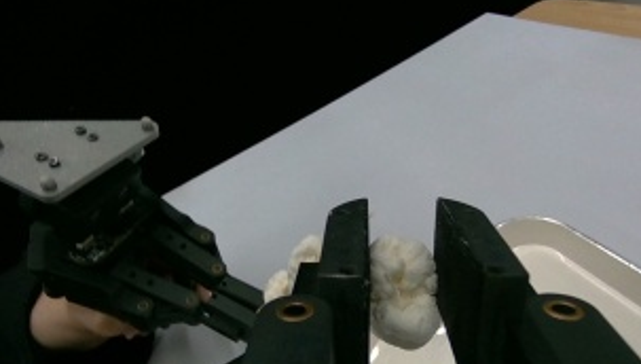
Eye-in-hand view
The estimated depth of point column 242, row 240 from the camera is 0.413 metres.
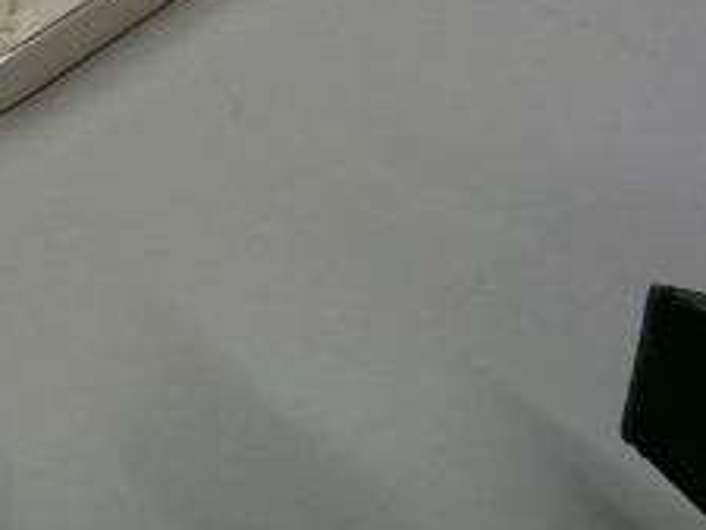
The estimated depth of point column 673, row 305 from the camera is 0.087 metres.
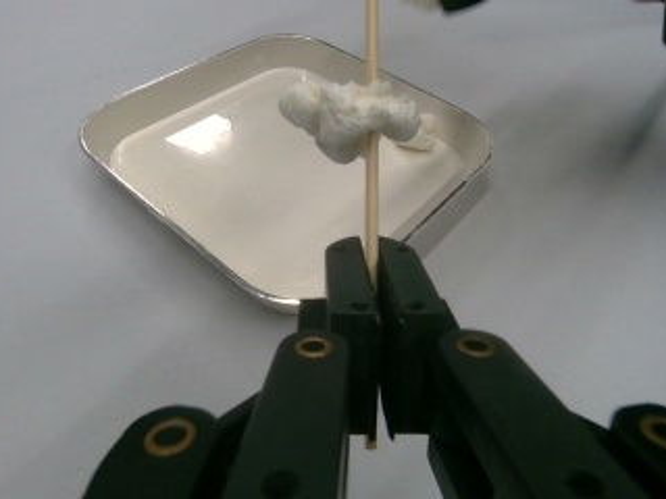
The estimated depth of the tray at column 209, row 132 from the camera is 0.227 metres.
